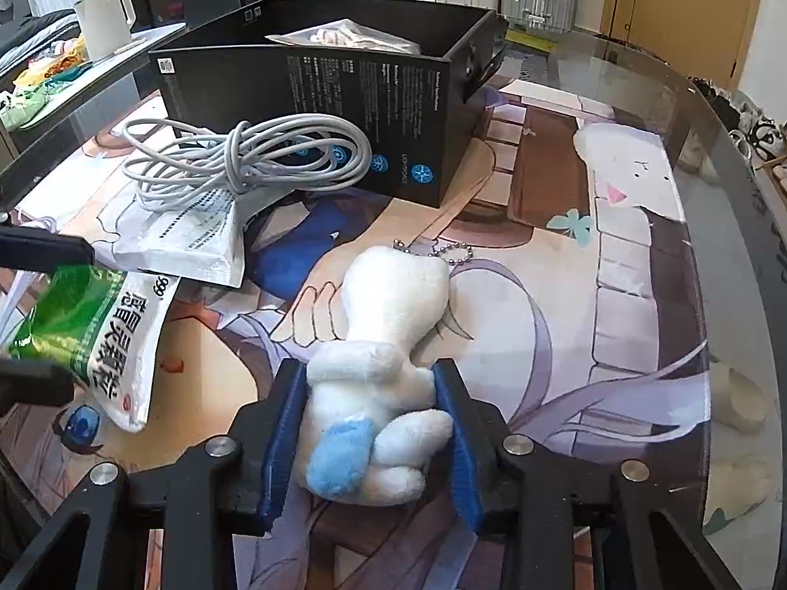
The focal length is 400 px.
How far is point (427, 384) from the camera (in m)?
0.11
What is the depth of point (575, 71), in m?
0.34
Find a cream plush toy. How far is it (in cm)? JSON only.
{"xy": [371, 429], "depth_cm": 10.0}
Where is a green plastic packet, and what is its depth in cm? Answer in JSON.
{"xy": [96, 323], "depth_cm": 11.0}
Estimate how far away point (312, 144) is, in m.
0.16
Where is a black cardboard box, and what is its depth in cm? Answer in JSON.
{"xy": [418, 108], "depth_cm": 15.1}
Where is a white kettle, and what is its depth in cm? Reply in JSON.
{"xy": [103, 11], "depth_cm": 75.7}
